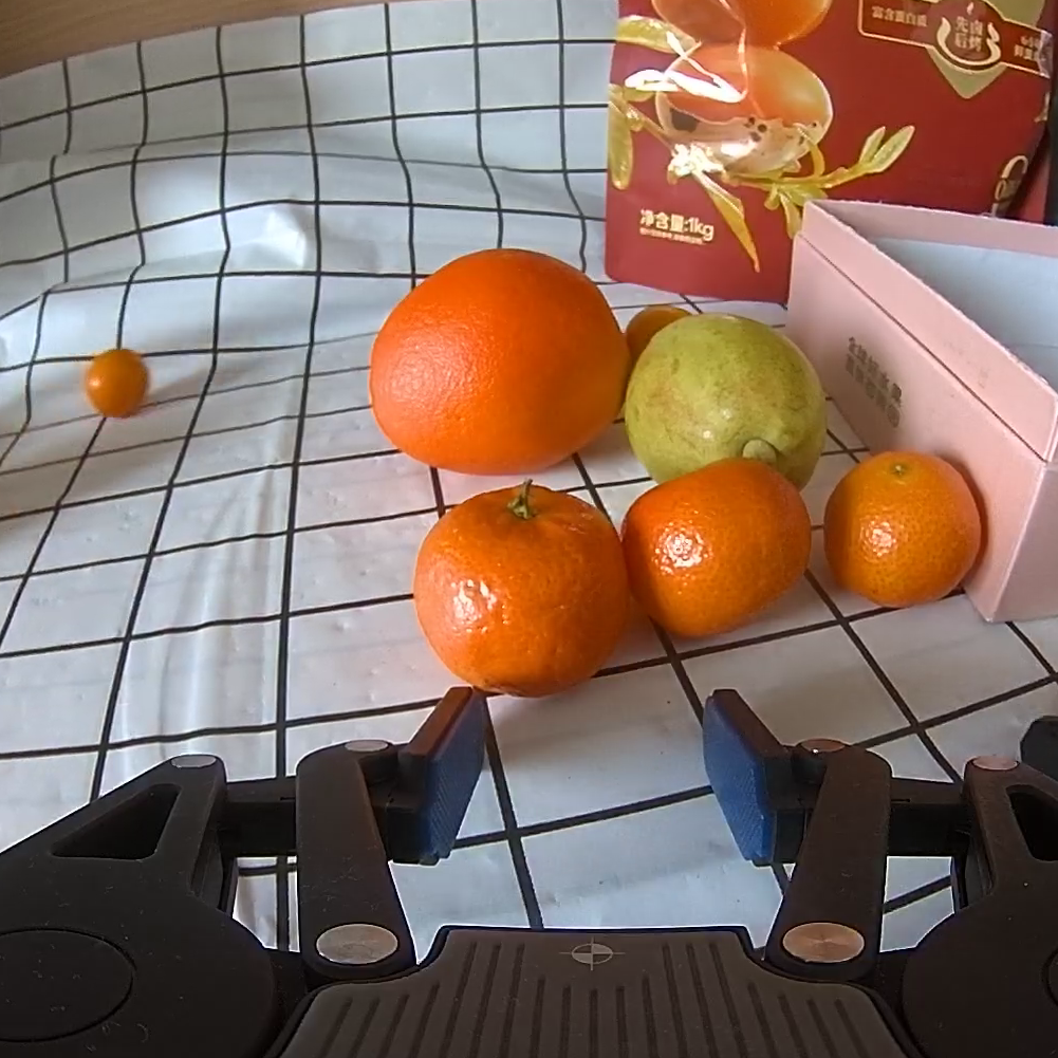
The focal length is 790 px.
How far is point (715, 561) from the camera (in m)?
0.173
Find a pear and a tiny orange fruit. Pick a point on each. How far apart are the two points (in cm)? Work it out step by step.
Pear: at (719, 386), depth ≈ 20.9 cm
Tiny orange fruit: at (712, 543), depth ≈ 17.3 cm
Difference across the image ≈ 4.2 cm
Depth difference = 20.9 − 17.3 = 3.6 cm
Distance = √(difference across the image² + depth difference²) = √(4.2² + 3.6²) = 5.5 cm
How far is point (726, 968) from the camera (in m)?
0.057
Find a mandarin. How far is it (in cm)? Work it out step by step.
Location: (501, 362)
Edge pixels: (371, 361), (629, 361)
Span in the image = 629 − 371 = 258 px
True span ≈ 7.8 cm
Depth = focal length × true span / span in the image = 790 × 7.8 / 258 = 23.9 cm
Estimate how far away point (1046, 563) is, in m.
0.186
